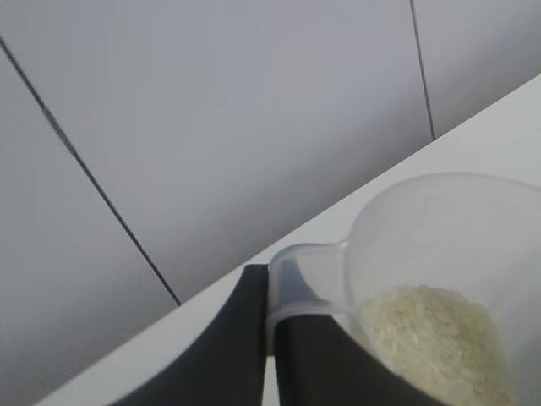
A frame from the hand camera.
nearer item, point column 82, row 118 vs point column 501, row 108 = Point column 82, row 118.
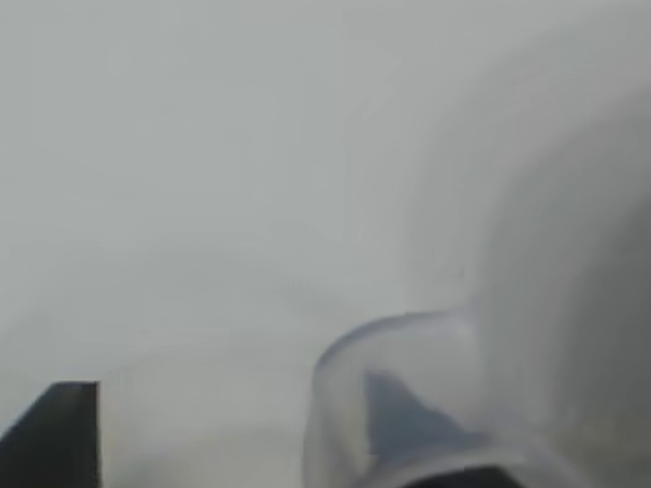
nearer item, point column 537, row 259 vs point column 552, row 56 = Point column 537, row 259.
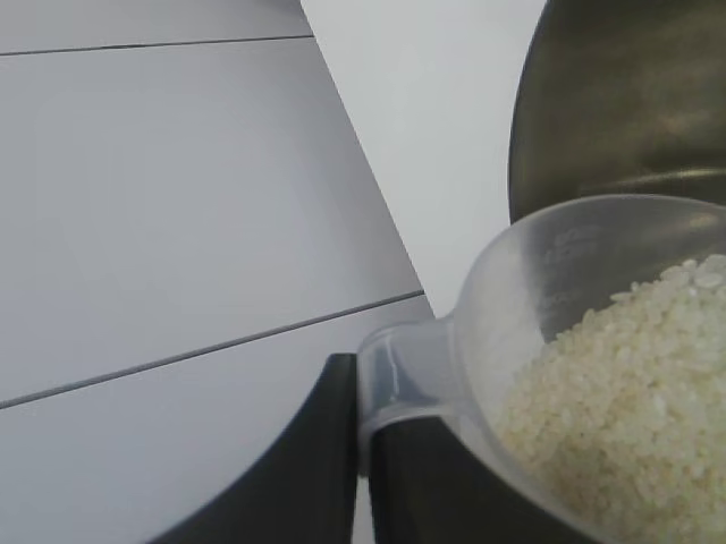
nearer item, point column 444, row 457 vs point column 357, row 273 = Point column 444, row 457.
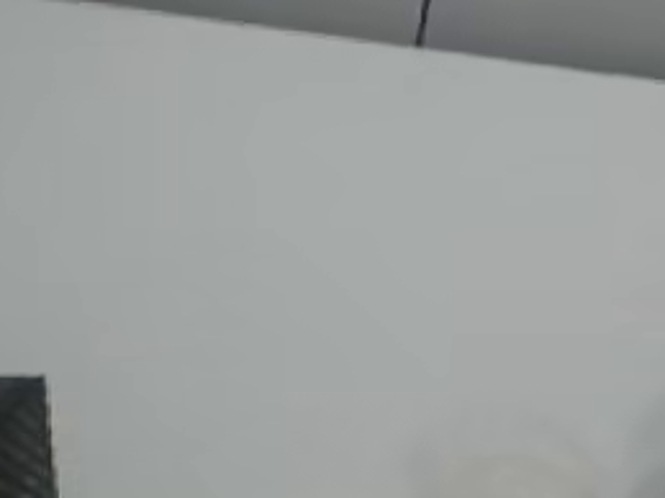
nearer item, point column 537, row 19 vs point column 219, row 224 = Point column 219, row 224.
